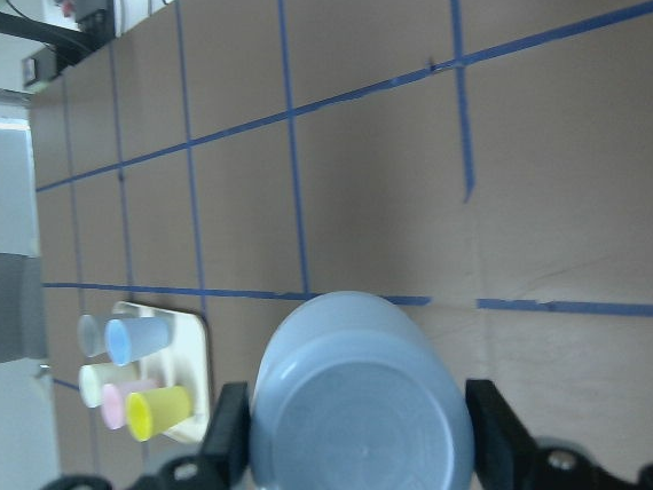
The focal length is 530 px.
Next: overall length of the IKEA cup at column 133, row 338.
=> 10.7 cm or so.
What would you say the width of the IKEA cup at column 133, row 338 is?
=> Looks like 6.8 cm.
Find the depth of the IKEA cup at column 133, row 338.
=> Its depth is about 86.3 cm.
